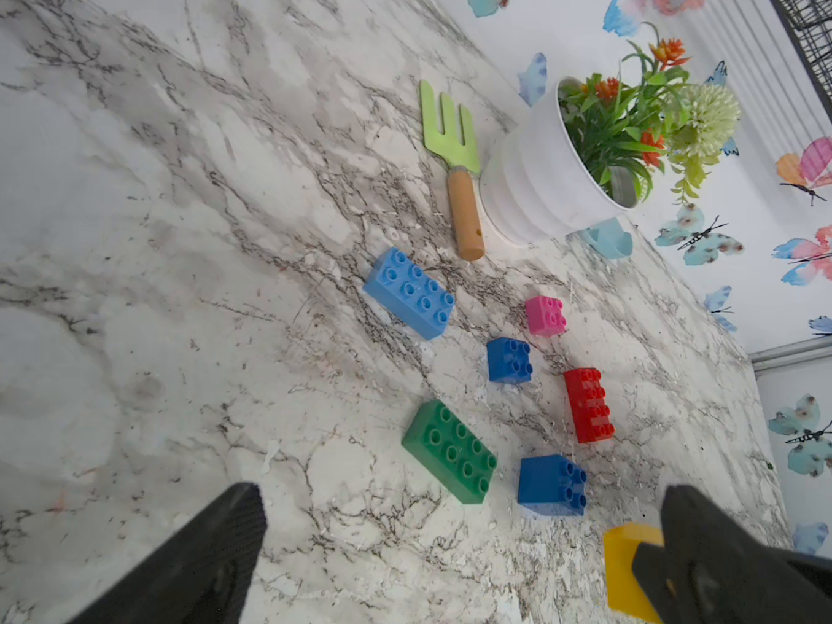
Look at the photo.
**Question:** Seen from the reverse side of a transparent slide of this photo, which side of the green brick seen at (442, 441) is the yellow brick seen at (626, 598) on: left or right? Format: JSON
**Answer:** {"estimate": "left"}

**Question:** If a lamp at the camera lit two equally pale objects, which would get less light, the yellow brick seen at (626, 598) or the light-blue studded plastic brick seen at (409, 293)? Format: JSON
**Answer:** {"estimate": "the light-blue studded plastic brick"}

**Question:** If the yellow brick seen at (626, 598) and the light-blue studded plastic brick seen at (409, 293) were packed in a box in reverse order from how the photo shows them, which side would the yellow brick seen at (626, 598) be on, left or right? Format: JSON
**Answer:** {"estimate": "left"}

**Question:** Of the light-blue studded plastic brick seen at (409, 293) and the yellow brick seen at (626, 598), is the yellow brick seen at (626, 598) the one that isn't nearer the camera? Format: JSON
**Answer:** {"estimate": "no"}

